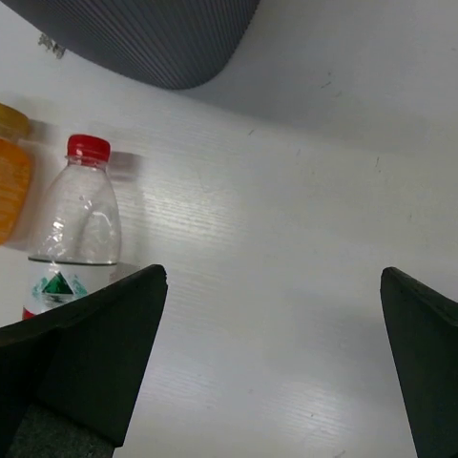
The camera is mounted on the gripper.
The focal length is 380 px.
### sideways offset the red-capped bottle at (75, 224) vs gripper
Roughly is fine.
0.16 metres to the left, more or less.

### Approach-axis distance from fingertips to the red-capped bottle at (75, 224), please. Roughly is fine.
Roughly 0.10 metres ahead of the tips.

